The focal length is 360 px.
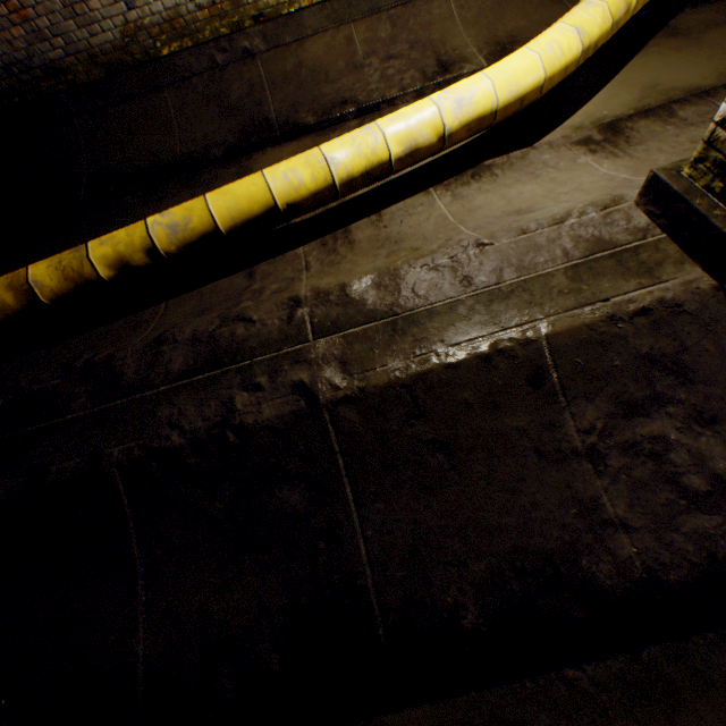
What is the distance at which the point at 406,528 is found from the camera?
1.91 m

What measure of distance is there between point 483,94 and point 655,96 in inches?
79.7

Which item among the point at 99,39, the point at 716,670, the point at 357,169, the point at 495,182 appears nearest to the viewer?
the point at 716,670

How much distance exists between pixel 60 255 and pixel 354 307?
7.71 feet

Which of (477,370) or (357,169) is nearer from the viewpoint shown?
(477,370)

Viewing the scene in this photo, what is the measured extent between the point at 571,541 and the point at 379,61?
5.43 meters

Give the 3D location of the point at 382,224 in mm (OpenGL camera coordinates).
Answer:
(171, 1197, -3127)

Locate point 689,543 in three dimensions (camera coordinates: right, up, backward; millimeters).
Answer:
(1521, -844, -1693)

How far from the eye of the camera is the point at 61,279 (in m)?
2.75

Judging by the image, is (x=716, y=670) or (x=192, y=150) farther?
(x=192, y=150)

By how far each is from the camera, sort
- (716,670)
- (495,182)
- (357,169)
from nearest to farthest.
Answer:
(716,670)
(357,169)
(495,182)

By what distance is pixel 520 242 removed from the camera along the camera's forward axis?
91.5 inches

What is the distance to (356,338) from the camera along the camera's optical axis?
2.20 metres

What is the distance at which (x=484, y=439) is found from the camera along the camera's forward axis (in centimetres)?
197

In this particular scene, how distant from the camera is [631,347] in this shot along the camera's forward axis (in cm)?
195

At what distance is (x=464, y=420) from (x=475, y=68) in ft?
14.3

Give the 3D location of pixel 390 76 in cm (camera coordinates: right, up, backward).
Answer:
(34, 347, -439)

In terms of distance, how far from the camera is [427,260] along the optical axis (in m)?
2.40

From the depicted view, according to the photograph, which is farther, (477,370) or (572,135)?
(572,135)

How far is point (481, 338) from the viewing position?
2035mm

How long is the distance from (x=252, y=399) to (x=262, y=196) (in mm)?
1639

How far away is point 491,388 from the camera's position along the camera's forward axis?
1.99 meters

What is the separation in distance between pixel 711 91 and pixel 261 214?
410 cm
